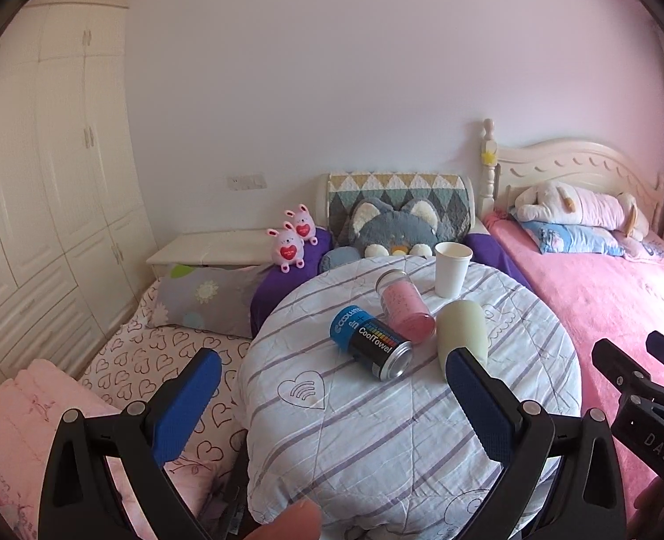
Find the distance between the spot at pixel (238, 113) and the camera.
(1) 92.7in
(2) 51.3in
(2) 51.3in
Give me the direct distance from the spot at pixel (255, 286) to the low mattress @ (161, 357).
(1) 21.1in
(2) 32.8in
(1) 21.1in
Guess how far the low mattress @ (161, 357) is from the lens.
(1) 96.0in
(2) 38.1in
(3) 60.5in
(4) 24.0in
(2) 38.1in
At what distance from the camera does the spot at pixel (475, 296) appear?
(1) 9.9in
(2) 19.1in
(2) 19.1in
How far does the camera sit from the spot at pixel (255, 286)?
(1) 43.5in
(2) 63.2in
(1) 43.5in
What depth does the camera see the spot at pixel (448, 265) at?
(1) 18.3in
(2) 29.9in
(1) 18.3in
